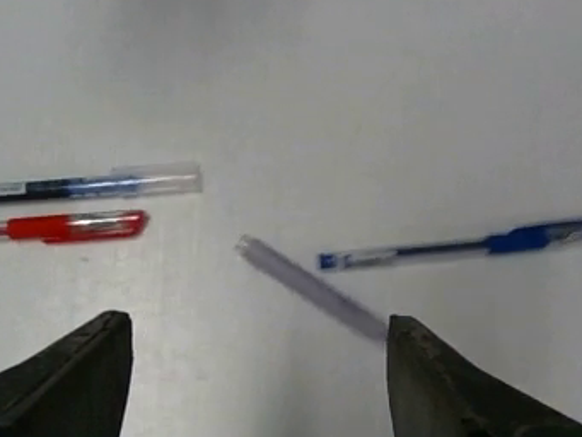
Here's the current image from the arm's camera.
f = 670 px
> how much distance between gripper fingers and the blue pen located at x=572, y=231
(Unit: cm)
The fingertips are 24.0 cm from the blue pen located at x=572, y=231.
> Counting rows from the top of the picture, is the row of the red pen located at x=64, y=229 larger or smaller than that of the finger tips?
The row number is smaller for the red pen located at x=64, y=229.
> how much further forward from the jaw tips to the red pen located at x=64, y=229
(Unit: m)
The red pen located at x=64, y=229 is 0.134 m ahead.
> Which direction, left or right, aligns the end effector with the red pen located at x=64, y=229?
Left, I think.
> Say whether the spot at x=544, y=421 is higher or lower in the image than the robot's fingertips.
The spot at x=544, y=421 is lower in the image.
